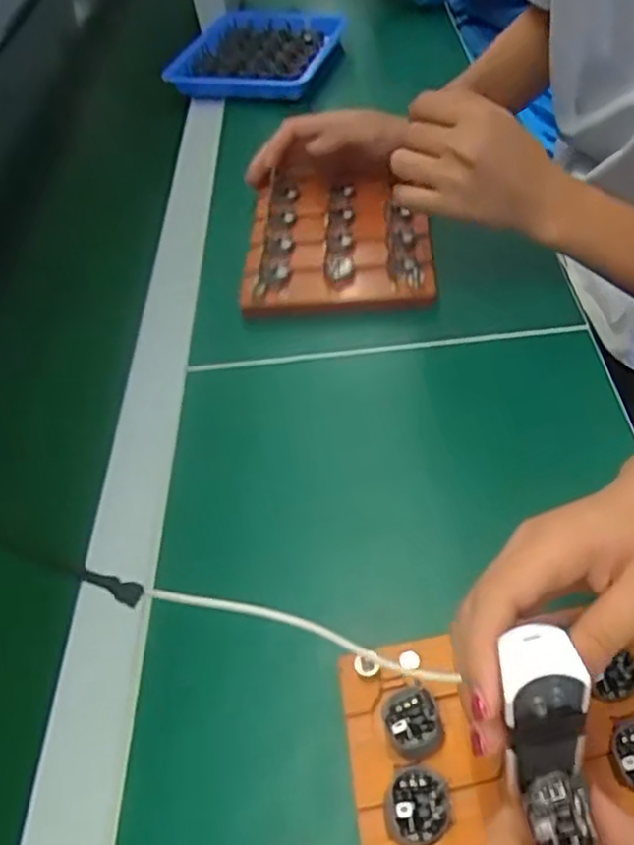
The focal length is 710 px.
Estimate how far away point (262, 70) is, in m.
0.866
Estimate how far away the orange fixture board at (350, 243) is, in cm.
59.7
